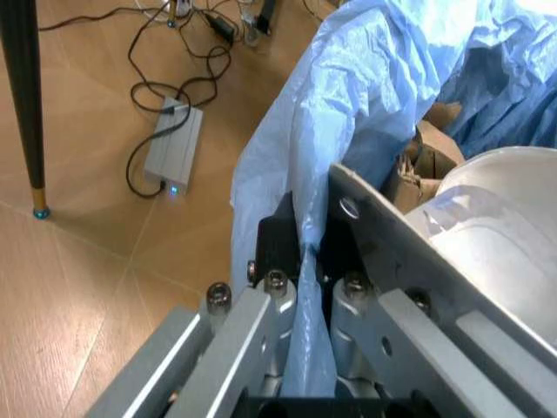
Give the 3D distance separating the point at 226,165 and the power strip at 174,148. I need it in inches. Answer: 7 in
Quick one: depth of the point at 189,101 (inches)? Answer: 41 in
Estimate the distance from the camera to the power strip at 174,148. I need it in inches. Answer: 35 in
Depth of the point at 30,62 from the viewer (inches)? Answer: 18 in
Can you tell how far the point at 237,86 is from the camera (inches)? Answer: 46 in
